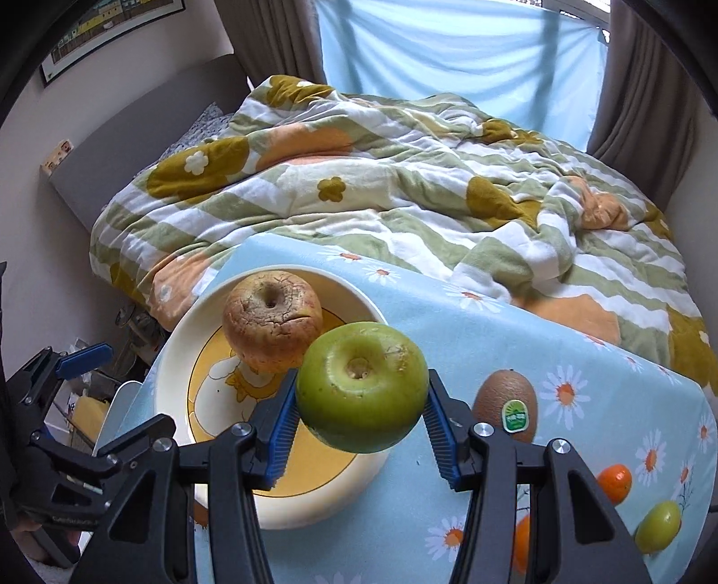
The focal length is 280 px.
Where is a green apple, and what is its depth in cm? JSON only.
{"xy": [362, 380], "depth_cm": 8.6}
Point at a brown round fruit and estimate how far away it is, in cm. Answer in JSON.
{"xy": [273, 311], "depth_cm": 16.4}
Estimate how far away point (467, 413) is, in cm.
8.2
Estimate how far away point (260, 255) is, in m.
0.282
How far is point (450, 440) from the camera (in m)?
0.070
